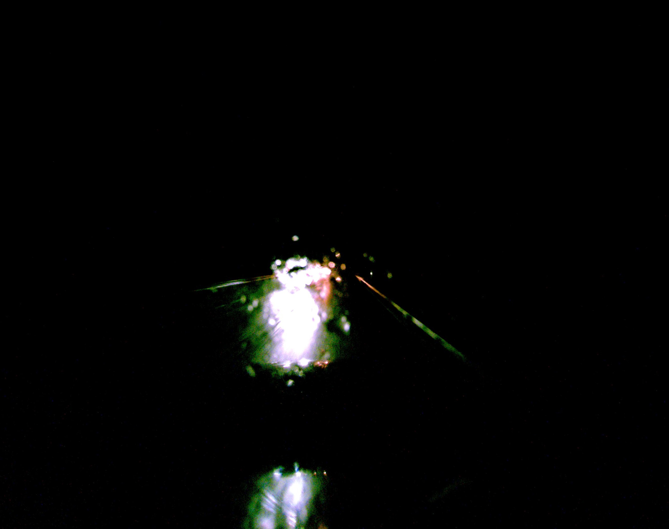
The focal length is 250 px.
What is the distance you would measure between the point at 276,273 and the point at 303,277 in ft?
18.9

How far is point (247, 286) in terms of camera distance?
16241 millimetres

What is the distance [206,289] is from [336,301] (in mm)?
5843

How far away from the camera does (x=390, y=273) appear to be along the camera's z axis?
24220 millimetres

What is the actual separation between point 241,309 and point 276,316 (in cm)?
237

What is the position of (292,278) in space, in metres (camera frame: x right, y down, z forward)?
(-3.52, 1.12, 18.89)

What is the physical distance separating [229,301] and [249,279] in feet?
18.6

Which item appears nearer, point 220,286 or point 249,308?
point 249,308

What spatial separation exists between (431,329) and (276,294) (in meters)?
9.20

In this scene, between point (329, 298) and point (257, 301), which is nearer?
point (257, 301)

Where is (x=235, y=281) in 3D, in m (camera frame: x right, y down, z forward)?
(-6.05, 1.07, 14.52)

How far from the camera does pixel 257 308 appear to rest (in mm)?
9080

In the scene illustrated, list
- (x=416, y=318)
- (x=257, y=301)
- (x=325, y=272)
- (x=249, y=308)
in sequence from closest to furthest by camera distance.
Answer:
(x=416, y=318)
(x=249, y=308)
(x=257, y=301)
(x=325, y=272)

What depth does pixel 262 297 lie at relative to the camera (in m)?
12.1

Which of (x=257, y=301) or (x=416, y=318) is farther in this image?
(x=257, y=301)

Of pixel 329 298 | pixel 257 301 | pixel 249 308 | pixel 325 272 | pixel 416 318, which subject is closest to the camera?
pixel 416 318

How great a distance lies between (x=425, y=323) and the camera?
6075 mm

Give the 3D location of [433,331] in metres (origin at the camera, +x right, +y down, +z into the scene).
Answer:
(2.03, 1.44, 5.36)

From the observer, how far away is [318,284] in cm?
2003

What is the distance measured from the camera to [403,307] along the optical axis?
325 inches

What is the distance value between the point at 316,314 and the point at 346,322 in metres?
1.26

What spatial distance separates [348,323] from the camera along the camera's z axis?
6.66 metres

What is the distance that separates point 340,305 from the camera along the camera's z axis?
962cm
